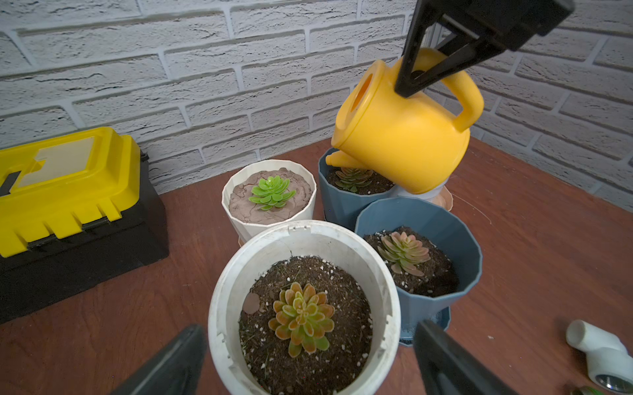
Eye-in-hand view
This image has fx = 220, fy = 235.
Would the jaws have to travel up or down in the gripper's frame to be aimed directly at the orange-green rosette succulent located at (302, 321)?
down
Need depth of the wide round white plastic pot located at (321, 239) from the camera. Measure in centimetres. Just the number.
26.3
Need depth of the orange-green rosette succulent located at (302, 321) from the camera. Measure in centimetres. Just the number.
21.0
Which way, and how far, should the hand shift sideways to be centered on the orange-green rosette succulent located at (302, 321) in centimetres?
left by 0.9
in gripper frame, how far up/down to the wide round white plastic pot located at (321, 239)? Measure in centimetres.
down by 6.6
